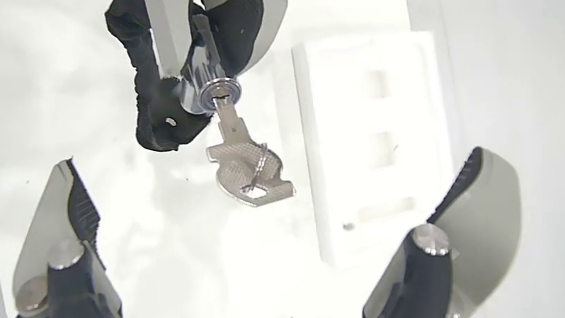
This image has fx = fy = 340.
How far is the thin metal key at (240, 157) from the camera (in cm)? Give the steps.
Physical size ≈ 2.1 cm
Opposite edges: (216, 177), (258, 143)
Size in pixels = √((258 - 216)² + (177 - 143)²) = 54 px
Depth = focal length × physical size / size in pixels = 340 × 2.1 / 54 = 13.2 cm
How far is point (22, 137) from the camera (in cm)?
38.9
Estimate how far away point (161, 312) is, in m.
0.425
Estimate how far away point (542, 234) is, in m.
1.397
